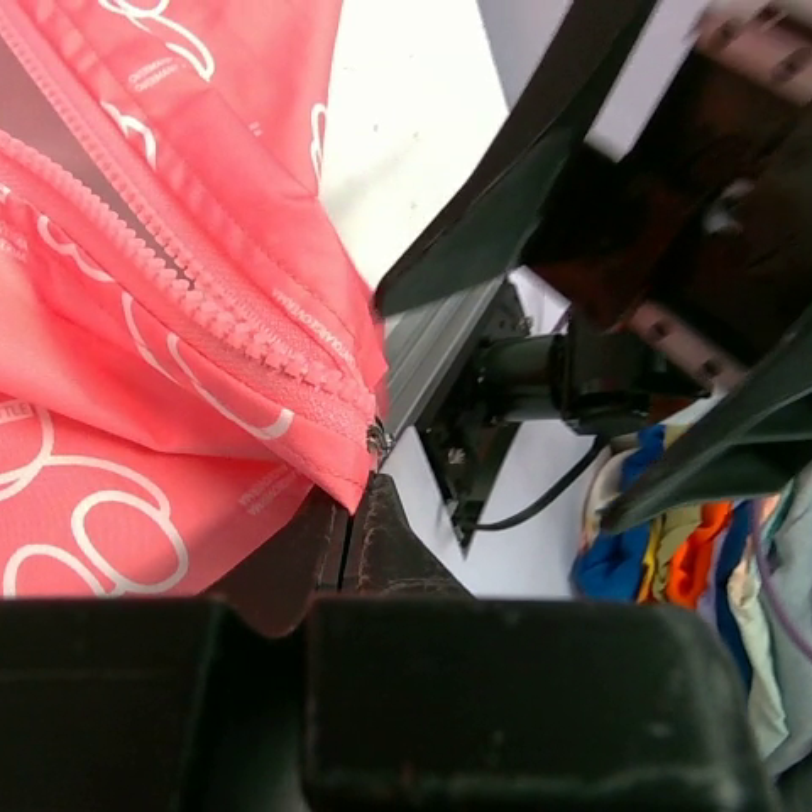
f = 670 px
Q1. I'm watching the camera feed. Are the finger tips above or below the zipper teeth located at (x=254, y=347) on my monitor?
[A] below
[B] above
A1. [A] below

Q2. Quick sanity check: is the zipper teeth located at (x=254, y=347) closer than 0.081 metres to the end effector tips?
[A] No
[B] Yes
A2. [B] Yes

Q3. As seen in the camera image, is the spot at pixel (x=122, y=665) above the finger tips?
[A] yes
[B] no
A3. [B] no

